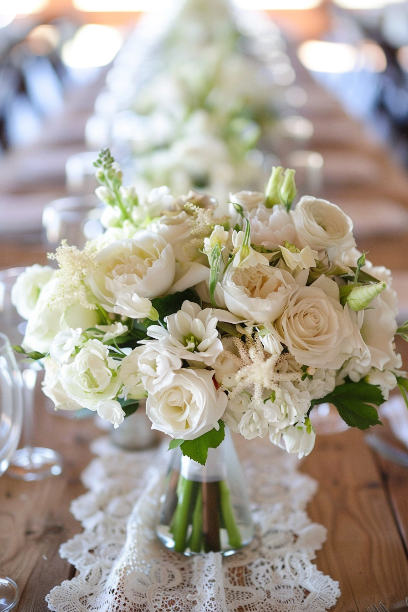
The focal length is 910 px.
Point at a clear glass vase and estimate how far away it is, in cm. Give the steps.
Location: (205, 503)
Endpoints: (196, 553), (226, 427)
Span in pixels = sqrt((226 - 196)^2 + (553 - 427)^2) = 130 px
Physical span ≈ 13.3 cm
Distance from the camera = focal length * physical span / span in pixels = 910 * 13.3 / 130 = 93.1 cm
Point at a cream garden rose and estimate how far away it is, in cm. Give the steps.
Location: (133, 269)
Endpoints: (90, 289), (172, 251)
Span in pixels = sqrt((172 - 90)^2 + (289 - 251)^2) = 90 px
Physical span ≈ 8.1 cm
Distance from the camera = focal length * physical span / span in pixels = 910 * 8.1 / 90 = 81.9 cm
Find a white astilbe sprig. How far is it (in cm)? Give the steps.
Location: (258, 368)
Endpoints: (222, 355), (301, 375)
Span in pixels = sqrt((301 - 222)^2 + (375 - 355)^2) = 81 px
Physical span ≈ 7.1 cm
Distance from the camera = focal length * physical span / span in pixels = 910 * 7.1 / 81 = 79.8 cm
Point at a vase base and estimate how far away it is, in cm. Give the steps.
Location: (223, 540)
Endpoints: (158, 538), (251, 540)
Span in pixels = sqrt((251 - 158)^2 + (540 - 538)^2) = 93 px
Physical span ≈ 9.7 cm
Distance from the camera = focal length * physical span / span in pixels = 910 * 9.7 / 93 = 94.9 cm
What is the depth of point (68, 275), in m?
0.816
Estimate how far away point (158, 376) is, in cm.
78.0
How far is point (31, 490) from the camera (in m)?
1.050
